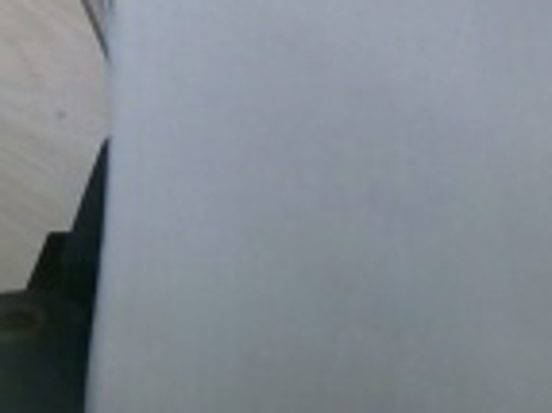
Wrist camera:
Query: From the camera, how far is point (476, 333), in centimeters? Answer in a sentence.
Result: In camera coordinates, point (476, 333) has a depth of 7 centimeters.
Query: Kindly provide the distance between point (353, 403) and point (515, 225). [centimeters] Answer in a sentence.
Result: The actual distance between point (353, 403) and point (515, 225) is close to 2 centimeters.
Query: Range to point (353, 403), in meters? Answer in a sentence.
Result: The camera sees point (353, 403) at a depth of 0.07 meters.
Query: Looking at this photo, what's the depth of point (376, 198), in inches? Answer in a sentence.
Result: Point (376, 198) appears at a camera distance of 3 inches.
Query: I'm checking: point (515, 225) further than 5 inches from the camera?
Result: nope
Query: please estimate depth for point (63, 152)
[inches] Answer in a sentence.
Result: In camera coordinates, point (63, 152) has a depth of 13 inches.
